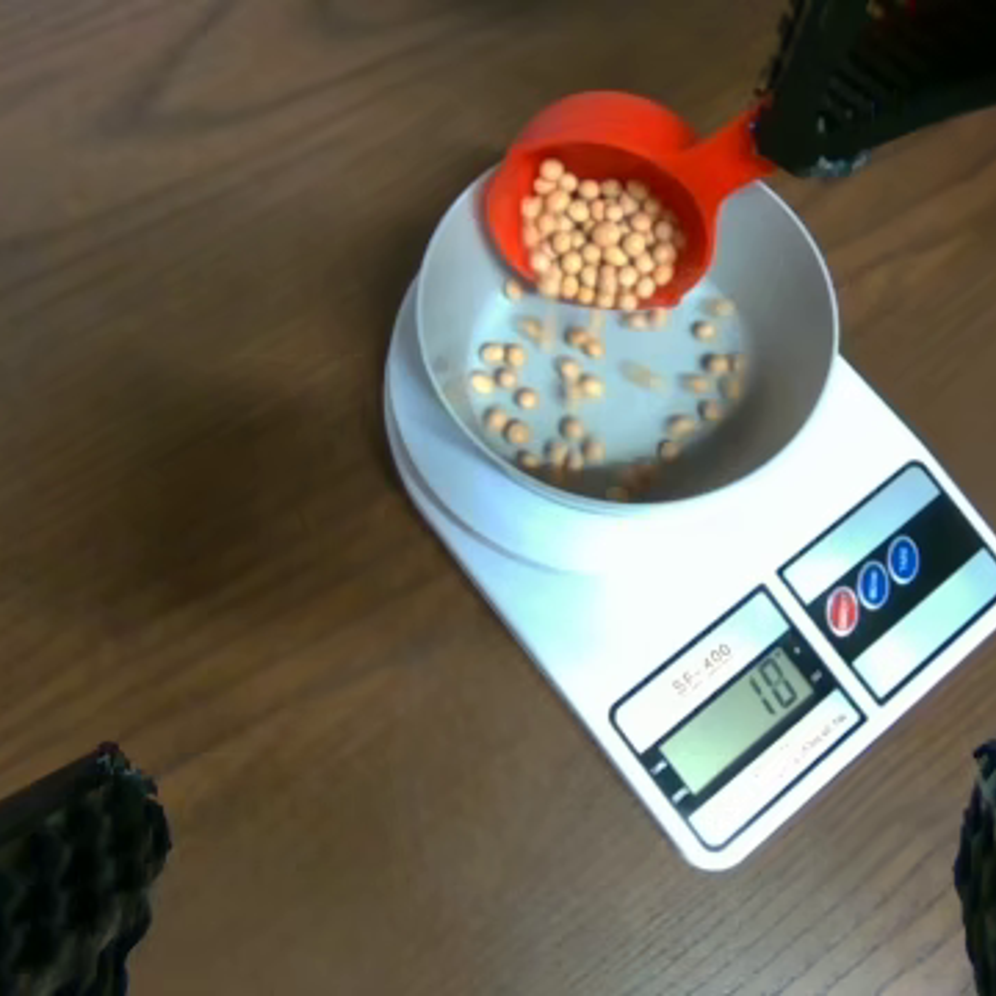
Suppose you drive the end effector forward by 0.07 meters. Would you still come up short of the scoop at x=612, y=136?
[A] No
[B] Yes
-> [B]
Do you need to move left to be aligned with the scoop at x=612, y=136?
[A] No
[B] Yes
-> [A]
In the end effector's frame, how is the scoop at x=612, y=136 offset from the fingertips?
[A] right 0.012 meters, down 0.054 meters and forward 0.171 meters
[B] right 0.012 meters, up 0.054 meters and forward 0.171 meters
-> [B]
